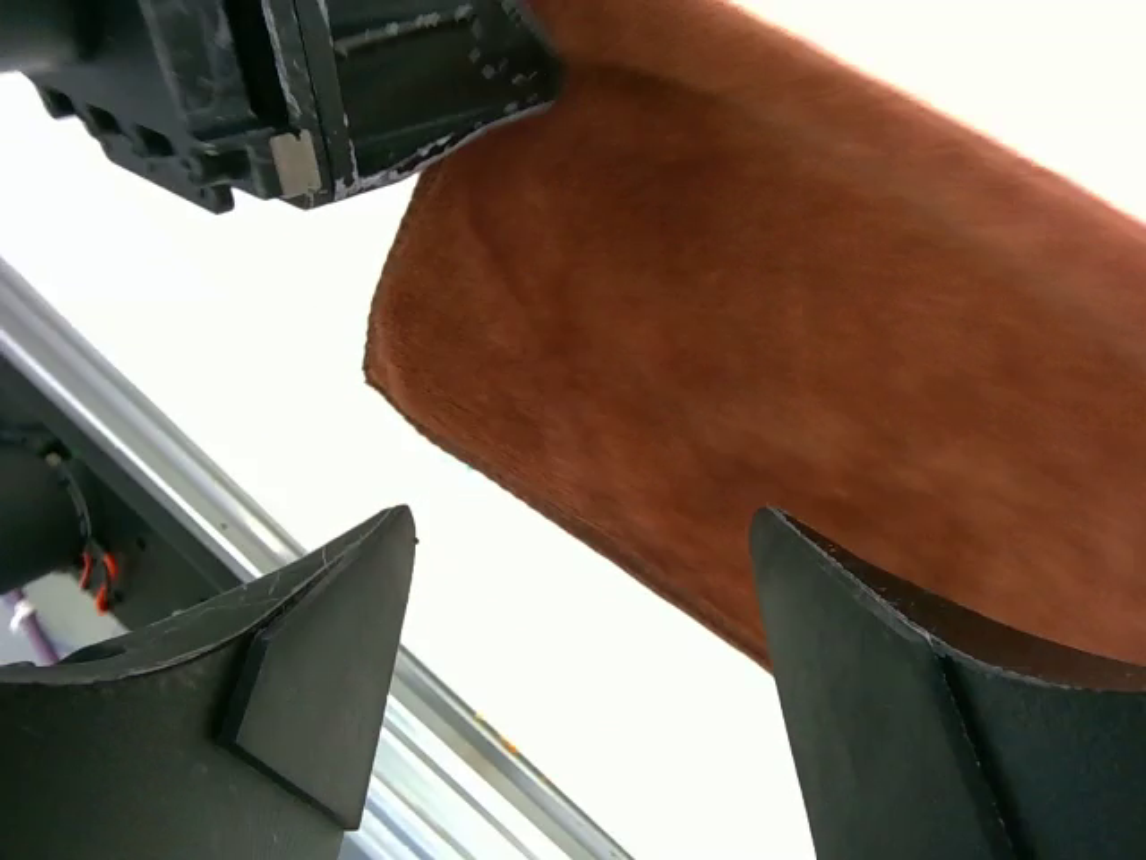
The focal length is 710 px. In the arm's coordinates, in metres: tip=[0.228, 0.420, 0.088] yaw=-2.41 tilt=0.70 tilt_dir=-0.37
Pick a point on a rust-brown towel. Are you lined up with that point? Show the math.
Rust-brown towel: at (735, 285)
Going straight down, the gripper lands at: (655, 455)
Gap right in the image ≈ 0.019 m
Gap up in the image ≈ 0.048 m
Image right, in the arm's axes = (cos(yaw), sin(yaw)) = (cos(-2.41), sin(-2.41)) = (-0.744, -0.668)
Image up, in the arm's axes = (-sin(yaw), cos(yaw)) = (0.668, -0.744)
Move = gap right · image right + gap up · image up = 0.019 · (-0.744, -0.668) + 0.048 · (0.668, -0.744) = (0.018, -0.048) m
Target = tip + move = (0.228, 0.420) + (0.018, -0.048) = (0.246, 0.372) m
Length of the move = √(0.018² + (-0.048)²) = 0.051 m
Lined up (within 0.02 m)? 0.051 ≥ 0.02, so no
